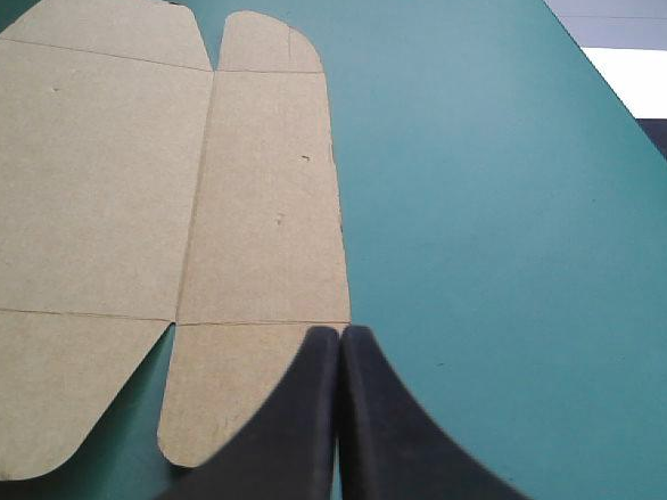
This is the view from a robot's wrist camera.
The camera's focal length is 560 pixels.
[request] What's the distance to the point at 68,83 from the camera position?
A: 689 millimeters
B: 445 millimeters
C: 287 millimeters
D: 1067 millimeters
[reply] B
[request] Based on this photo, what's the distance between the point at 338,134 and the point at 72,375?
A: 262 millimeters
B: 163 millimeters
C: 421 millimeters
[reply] A
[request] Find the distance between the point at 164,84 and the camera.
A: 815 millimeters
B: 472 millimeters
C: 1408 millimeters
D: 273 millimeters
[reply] B
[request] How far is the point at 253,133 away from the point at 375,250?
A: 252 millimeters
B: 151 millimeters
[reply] B
